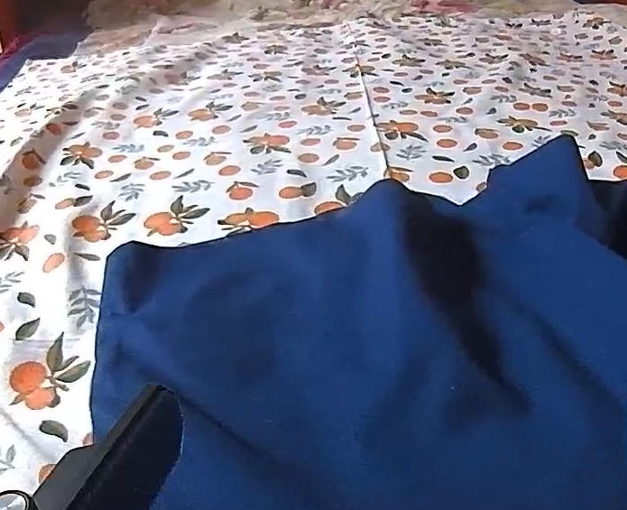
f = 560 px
Input: Could you tell me how far apart the folded garment at (x=410, y=349) and the point at (x=475, y=508) really are? Tell me briefly. If something is missing from the image, reply "skip".
Output: I'd say 9 cm.
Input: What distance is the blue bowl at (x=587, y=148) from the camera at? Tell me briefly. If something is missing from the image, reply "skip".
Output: skip
Input: Camera-wise, the point at (x=311, y=505) or the sheet at (x=230, y=115), which is closer? Tell me briefly. If something is missing from the image, reply "skip".
Output: The point at (x=311, y=505) is nearer.
